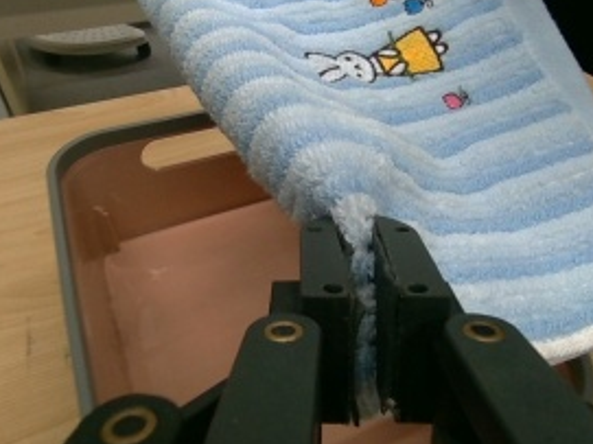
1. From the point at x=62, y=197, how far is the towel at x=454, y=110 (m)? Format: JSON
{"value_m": 0.209}
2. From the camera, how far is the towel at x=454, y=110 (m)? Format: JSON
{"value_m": 0.183}
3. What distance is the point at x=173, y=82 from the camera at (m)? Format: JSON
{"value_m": 1.726}
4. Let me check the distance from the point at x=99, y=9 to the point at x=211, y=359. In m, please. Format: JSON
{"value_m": 1.313}
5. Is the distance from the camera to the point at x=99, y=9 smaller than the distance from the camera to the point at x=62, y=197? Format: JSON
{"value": false}
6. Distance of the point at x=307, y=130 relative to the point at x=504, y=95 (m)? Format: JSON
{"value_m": 0.099}
